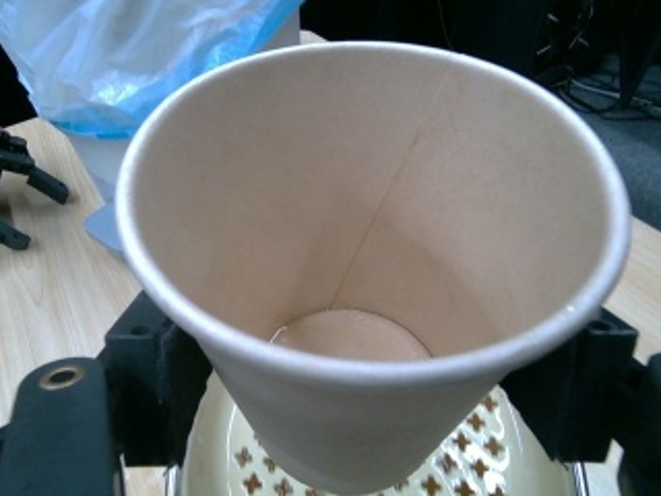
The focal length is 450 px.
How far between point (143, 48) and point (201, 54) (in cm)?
3.1

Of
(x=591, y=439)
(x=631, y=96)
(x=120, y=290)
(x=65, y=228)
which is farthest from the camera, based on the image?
(x=631, y=96)

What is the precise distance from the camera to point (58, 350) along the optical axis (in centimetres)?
33.2

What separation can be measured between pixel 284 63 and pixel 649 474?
0.09m

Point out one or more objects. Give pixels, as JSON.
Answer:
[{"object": "cup", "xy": [376, 257]}]

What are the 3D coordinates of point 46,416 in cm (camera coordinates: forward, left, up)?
(5.5, 3.6, -2.1)

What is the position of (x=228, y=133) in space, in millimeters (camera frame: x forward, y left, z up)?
(86, 20, 22)

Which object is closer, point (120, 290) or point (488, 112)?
point (488, 112)

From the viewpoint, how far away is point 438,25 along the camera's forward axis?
1868mm

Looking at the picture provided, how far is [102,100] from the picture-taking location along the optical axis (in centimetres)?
25.2

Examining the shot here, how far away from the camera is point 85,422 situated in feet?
0.18

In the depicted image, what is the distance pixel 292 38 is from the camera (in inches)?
13.58

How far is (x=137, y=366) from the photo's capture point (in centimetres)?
6.7

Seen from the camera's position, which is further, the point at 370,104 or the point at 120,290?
the point at 120,290

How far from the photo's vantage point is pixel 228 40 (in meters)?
0.25

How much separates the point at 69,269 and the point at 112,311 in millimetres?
71

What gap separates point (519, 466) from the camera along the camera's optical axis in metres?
0.17

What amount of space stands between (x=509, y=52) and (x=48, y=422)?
1.91m
